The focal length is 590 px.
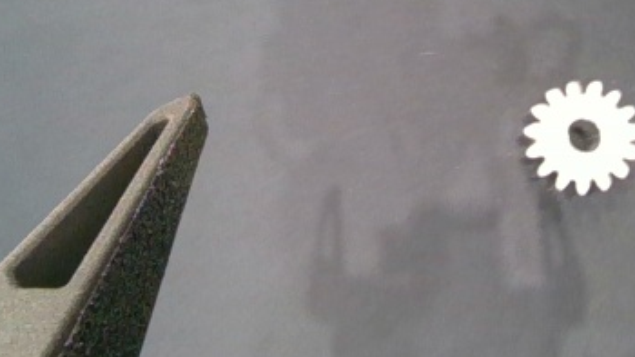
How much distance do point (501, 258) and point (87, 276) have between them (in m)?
0.237

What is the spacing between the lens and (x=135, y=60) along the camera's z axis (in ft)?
1.071

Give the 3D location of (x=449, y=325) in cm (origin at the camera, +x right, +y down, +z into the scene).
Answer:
(6.5, 7.2, 28.9)

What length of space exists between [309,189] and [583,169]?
0.134m

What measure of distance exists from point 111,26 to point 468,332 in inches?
9.77

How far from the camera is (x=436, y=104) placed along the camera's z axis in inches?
11.54

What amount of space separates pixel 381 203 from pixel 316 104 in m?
0.062

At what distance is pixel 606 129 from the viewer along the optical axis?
0.807 ft

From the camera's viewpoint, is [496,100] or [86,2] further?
[86,2]

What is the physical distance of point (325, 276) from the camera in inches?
11.91

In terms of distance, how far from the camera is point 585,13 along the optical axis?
27.9cm

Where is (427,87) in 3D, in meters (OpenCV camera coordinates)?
(0.056, -0.046, 0.294)

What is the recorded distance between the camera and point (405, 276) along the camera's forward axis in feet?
0.965

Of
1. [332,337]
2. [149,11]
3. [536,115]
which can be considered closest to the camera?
[536,115]

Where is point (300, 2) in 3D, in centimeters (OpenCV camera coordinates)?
(-0.8, -9.3, 30.9)

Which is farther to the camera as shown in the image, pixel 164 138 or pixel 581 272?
pixel 581 272

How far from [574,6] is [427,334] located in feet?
0.593

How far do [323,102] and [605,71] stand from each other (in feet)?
0.469

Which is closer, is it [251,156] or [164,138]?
[164,138]

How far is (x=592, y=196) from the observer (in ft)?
0.905

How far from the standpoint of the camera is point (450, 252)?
29.0 centimetres

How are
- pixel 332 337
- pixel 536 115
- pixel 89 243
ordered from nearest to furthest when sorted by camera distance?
1. pixel 89 243
2. pixel 536 115
3. pixel 332 337

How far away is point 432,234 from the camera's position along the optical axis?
0.292 metres
